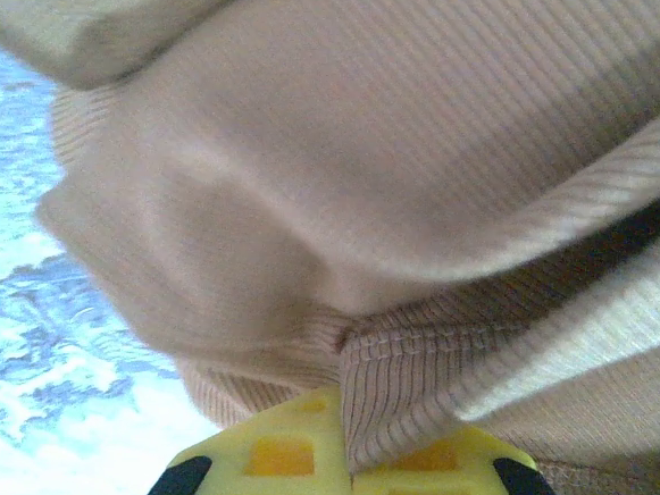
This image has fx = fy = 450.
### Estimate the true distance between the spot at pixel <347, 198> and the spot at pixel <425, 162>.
roughly 16mm

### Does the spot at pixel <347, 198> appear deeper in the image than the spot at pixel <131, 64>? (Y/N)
N

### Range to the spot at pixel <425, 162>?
roughly 81mm

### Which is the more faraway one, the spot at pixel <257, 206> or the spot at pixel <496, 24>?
the spot at pixel <257, 206>

